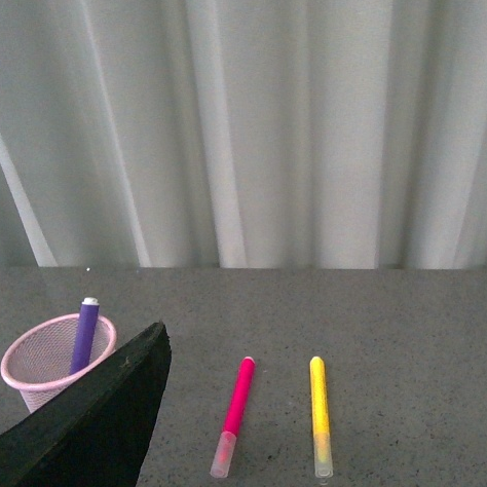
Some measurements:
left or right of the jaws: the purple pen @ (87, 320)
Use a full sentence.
To bring the tool in line with the purple pen @ (87, 320), nudge it left.
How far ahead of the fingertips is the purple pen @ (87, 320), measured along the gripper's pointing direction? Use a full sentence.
Along the tool axis, the purple pen @ (87, 320) sits beyond the tool tip by 20.4 cm.
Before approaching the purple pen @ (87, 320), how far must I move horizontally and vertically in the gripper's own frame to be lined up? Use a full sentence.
The sideways and vertical offset from the gripper's axis to the purple pen @ (87, 320) is 19.6 cm to the left and 17.0 cm down.
